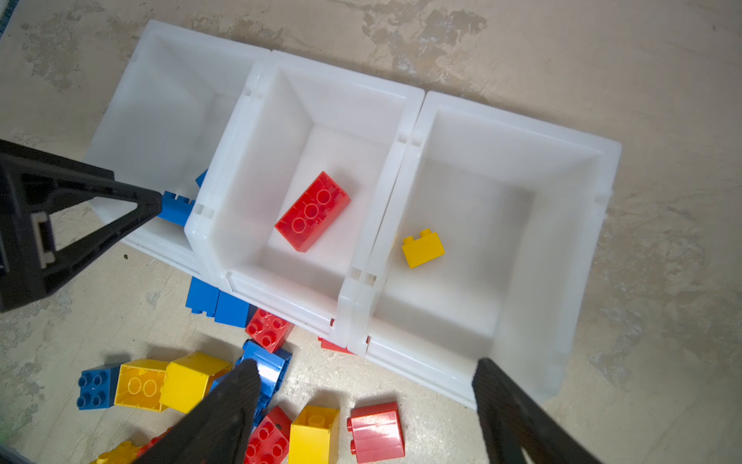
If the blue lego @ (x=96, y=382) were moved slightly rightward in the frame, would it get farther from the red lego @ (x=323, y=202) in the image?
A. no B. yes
A.

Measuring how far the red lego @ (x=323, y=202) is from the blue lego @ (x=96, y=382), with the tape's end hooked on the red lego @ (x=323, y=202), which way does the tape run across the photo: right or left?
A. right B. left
B.

